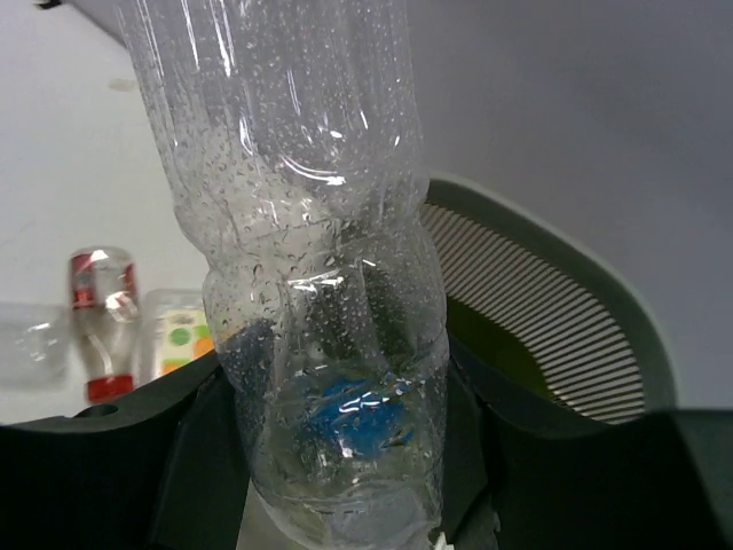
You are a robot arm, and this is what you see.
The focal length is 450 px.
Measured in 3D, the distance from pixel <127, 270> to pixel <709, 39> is 52.3 cm.
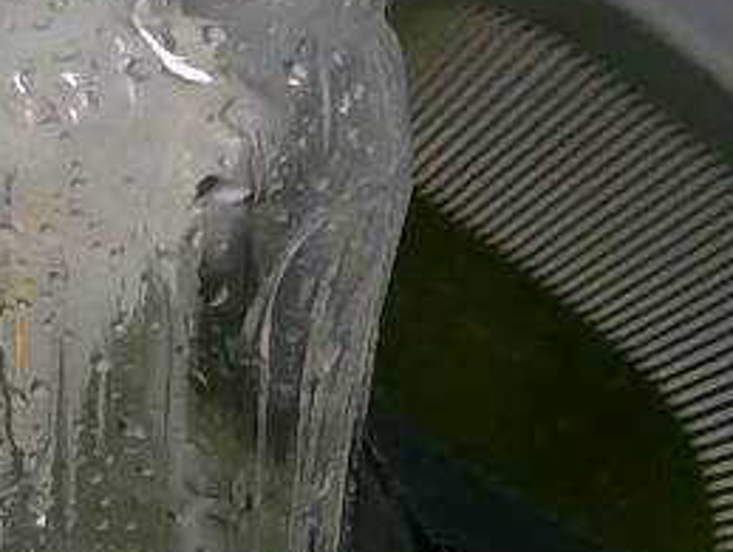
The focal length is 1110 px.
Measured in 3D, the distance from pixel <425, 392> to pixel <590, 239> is 11.1 cm.
